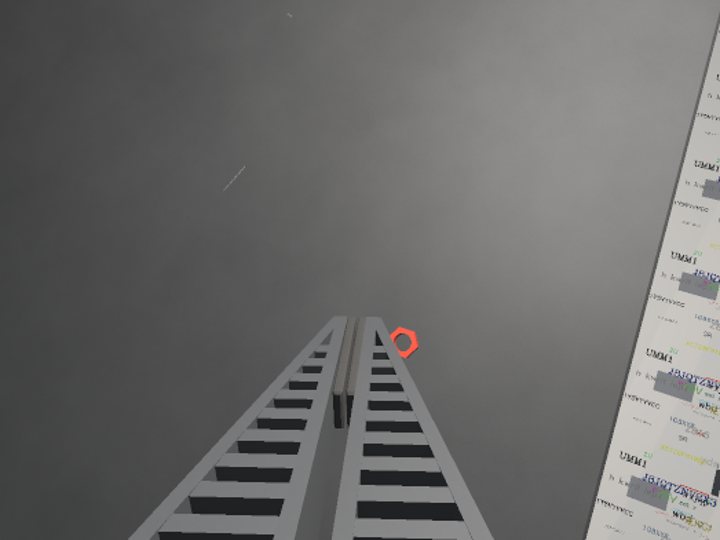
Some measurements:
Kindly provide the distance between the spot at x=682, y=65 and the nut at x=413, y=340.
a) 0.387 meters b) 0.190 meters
b
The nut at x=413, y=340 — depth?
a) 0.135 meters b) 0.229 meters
b
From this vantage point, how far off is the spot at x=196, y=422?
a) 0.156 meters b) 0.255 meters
b
